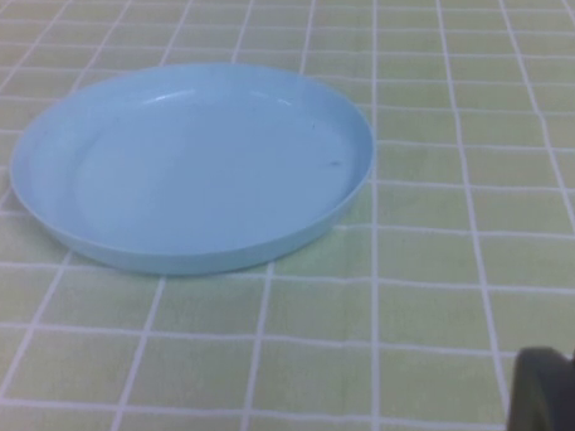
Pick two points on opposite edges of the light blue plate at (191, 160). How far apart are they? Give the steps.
Actual span ≈ 18.9 cm
Opposite edges: (10, 170), (370, 170)
Apparent span = 370 - 10 = 360 px
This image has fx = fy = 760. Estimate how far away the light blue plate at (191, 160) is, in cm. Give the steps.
Depth = focal length · actual span / apparent span = 760 · 18.9 / 360 = 39.9 cm
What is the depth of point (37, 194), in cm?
39.6
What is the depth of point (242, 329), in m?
0.333
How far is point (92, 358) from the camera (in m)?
0.321
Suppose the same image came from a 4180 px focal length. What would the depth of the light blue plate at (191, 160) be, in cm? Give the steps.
Depth = focal length · actual span / apparent span = 4180 · 18.9 / 360 = 219.4 cm
